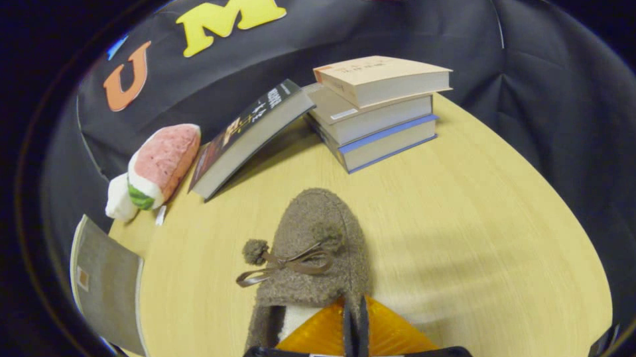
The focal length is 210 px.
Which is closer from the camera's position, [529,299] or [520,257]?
[529,299]

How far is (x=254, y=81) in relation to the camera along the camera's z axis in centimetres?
57.6

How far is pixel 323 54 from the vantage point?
0.53 m

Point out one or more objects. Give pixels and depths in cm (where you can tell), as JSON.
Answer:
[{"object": "fuzzy brown shoe", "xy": [308, 255]}, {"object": "plush toy", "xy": [156, 169]}, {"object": "dark-covered book", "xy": [249, 137], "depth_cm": 30.9}, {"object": "small pompom", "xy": [255, 251]}, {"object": "grey booklet", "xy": [107, 285]}, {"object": "table", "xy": [497, 228], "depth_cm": 15.2}]

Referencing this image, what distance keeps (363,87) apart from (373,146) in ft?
0.30

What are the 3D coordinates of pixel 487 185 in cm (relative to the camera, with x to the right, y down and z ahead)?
(20.0, 0.3, 19.8)

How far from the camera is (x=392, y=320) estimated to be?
0.09 metres

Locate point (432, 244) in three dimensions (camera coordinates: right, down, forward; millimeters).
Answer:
(104, 70, 169)

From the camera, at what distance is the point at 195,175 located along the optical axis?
14.29 inches

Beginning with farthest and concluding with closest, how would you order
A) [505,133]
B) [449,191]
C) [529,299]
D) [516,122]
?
[505,133]
[516,122]
[449,191]
[529,299]

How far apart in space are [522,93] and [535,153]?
251 mm

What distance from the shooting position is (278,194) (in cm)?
29.4

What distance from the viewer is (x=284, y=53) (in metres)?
0.52

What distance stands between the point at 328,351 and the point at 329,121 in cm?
25.0

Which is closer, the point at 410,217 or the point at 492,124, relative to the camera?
the point at 410,217

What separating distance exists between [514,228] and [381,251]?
0.15m

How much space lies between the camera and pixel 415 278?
0.487 ft

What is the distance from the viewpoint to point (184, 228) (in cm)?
31.3
